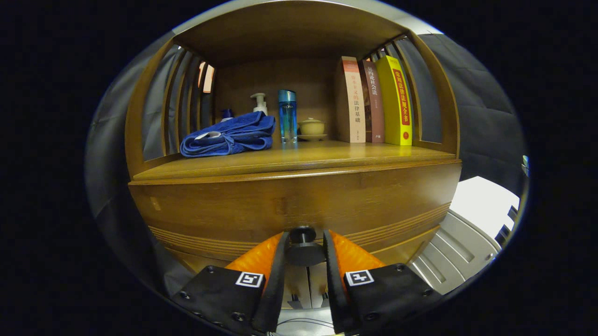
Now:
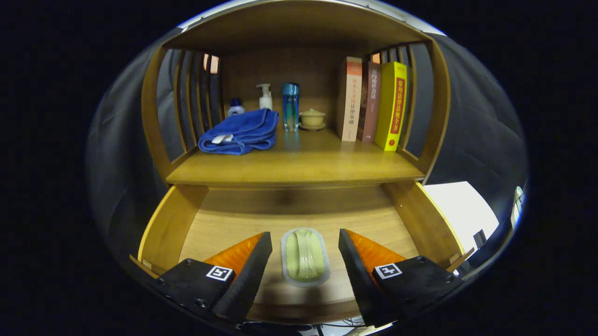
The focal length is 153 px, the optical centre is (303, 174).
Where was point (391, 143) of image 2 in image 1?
[405, 135]
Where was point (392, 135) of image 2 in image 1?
[404, 127]
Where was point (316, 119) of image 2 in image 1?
[317, 126]
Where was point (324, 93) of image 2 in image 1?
[322, 102]
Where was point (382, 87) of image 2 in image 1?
[381, 82]
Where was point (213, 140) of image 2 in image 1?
[197, 137]
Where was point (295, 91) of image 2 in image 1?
[291, 98]
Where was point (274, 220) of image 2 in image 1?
hidden
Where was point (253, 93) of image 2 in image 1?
[247, 106]
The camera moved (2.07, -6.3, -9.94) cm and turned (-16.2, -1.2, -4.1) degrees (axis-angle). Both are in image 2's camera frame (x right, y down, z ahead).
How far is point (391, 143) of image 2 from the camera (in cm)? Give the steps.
Match in image 1: (405, 135)
Lens distortion: too large to triangulate
Depth ~ 33.9 cm
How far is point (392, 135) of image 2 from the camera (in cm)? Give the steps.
Match in image 1: (404, 127)
Lens distortion: too large to triangulate
Depth ~ 32.6 cm
